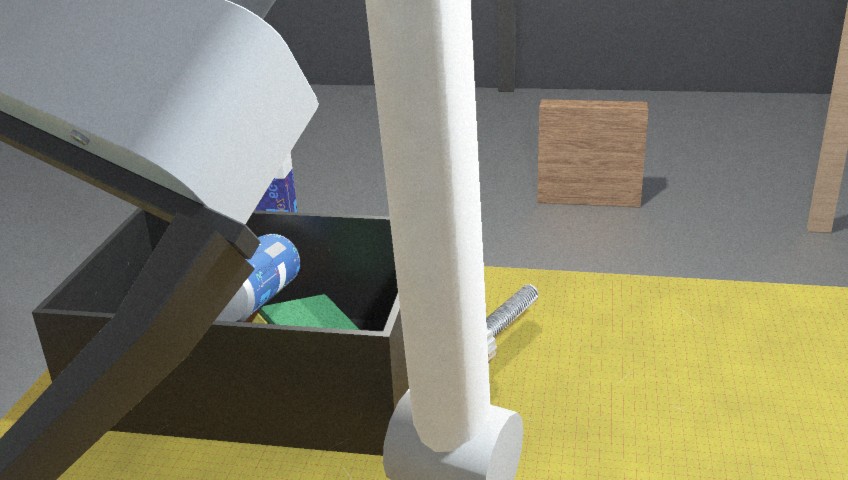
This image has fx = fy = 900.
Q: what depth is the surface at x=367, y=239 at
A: 87.7 cm
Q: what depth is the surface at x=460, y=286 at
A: 51.0 cm
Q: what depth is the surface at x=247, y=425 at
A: 75.7 cm
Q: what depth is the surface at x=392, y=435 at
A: 59.4 cm
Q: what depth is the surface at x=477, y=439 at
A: 57.4 cm
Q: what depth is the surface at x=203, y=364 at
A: 73.3 cm
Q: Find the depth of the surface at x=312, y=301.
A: 85.6 cm
